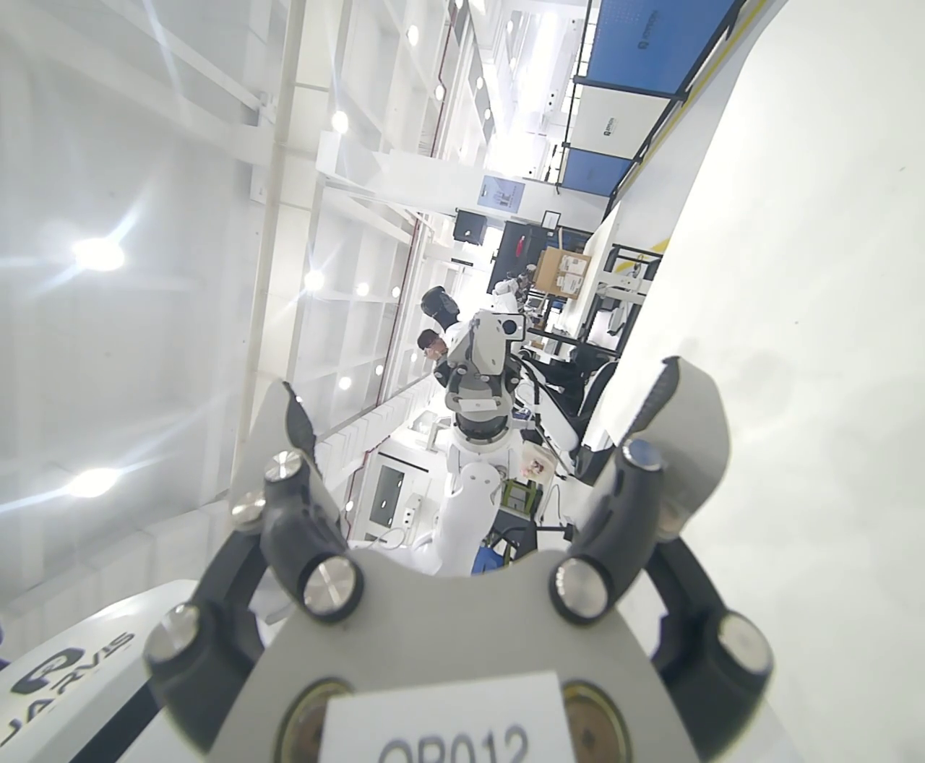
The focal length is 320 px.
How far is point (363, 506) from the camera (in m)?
5.465
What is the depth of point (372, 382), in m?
5.485
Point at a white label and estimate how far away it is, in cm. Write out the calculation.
Location: (496, 719)
Edges: (326, 717), (565, 717)
Size in pixels = 565 - 326 = 239 px
Real size ≈ 3.6 cm
Distance = focal length · real size / size in pixels = 320 · 3.6 / 239 = 4.8 cm
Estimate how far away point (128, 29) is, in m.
2.090
